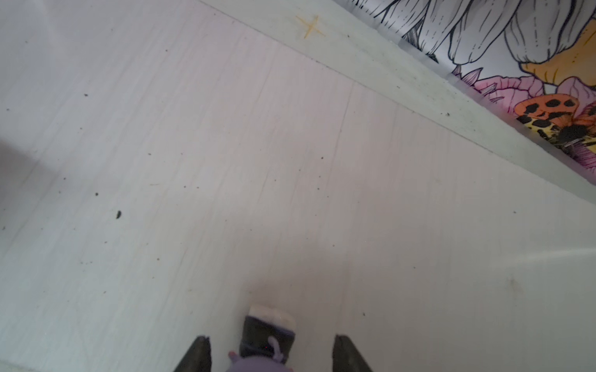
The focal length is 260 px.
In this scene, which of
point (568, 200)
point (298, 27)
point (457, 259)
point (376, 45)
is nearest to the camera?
point (457, 259)

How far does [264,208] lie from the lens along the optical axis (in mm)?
140

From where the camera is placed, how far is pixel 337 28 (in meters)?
0.30

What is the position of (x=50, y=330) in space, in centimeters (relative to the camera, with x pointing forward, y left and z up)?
(9.3, 10.1, -5.5)

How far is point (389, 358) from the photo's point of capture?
138mm

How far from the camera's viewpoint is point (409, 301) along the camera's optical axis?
0.15 metres

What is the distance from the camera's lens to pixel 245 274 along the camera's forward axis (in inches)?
4.97

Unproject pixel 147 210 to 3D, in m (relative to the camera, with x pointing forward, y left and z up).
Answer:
(0.120, 0.074, -0.012)

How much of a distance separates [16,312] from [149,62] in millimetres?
127

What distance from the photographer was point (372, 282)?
0.486 feet

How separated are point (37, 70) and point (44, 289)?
0.10 metres

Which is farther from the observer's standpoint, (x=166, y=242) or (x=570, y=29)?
(x=570, y=29)

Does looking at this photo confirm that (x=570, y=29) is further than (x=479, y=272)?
Yes

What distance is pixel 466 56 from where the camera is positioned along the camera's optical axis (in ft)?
1.13

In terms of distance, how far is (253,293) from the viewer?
12.5 centimetres

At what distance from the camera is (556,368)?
0.565 ft

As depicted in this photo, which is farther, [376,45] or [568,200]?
[376,45]

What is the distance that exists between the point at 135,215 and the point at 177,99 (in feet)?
0.21

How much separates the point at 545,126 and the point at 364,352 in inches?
15.78

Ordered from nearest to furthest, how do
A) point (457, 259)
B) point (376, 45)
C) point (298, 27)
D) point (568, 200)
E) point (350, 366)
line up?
point (350, 366) < point (457, 259) < point (568, 200) < point (298, 27) < point (376, 45)

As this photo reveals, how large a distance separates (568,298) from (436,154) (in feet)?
0.42

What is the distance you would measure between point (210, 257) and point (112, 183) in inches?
2.28

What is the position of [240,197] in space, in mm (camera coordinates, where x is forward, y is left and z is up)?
(137, 32, -6)
